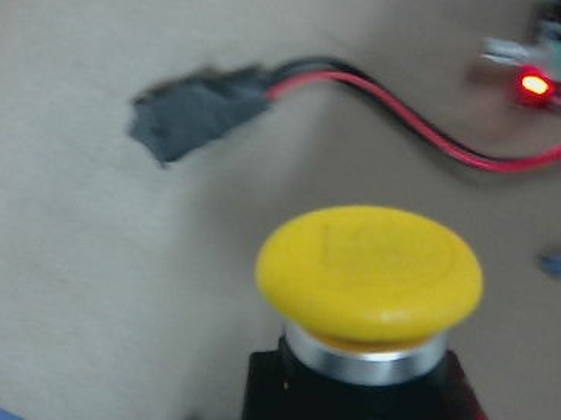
Prompt: The black connector at (x=186, y=113) is fixed in place; which horizontal direction should the yellow button at (x=357, y=274) be shifted to reach it?
Response: Left.

Prompt: Using the yellow button at (x=357, y=274) as the origin, is the black connector at (x=186, y=113) up or down along the image's vertical axis?
Response: Up.

Prompt: Is the yellow button at (x=357, y=274) too wide to fit in a gripper that opens to 0.7 in? Answer yes or no.
Response: Yes.

Prompt: Is the black connector at (x=186, y=113) less than 1.2 in in width? Answer yes or no.
Response: Yes.

